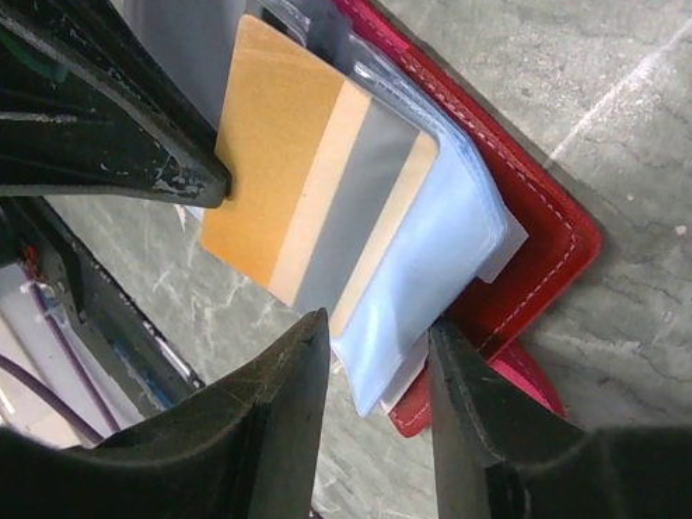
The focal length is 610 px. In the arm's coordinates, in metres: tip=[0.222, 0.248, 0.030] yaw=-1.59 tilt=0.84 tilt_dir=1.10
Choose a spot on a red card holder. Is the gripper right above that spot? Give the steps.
Red card holder: at (497, 308)
Where the gripper would land: (394, 313)
Error right in the image ≈ 0.026 m
Error up in the image ≈ 0.011 m
Image right, in the arm's axes = (cos(yaw), sin(yaw)) = (cos(-1.59), sin(-1.59)) = (-0.019, -1.000)
Image up, in the arm's axes = (-sin(yaw), cos(yaw)) = (1.000, -0.019)
Move = error right × image right + error up × image up = 0.026 × (-0.019, -1.000) + 0.011 × (1.000, -0.019) = (0.011, -0.026) m
Target = tip + move = (0.222, 0.248) + (0.011, -0.026) = (0.233, 0.222) m
Length of the move = √(0.011² + (-0.026)²) = 0.028 m
Lined up (within 0.02 m)? 0.028 ≥ 0.02, so no
